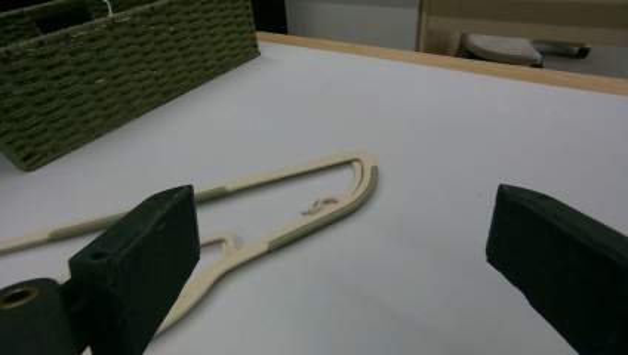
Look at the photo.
(1) I want to know how far the basket wall at (125, 67) is from the camera. Give it in inches. Round it.
Solution: It's 16 inches away.
(2) I want to know how far pixel (376, 169) is from the camera. Give it in inches. Round it.
Solution: It's 11 inches away.
(3) I want to know how far pixel (402, 166) is from the camera. Give it in inches. Round it.
Solution: It's 12 inches away.
(4) I want to know how far pixel (203, 18) is from the camera. Give it in inches. Round it.
Solution: It's 18 inches away.
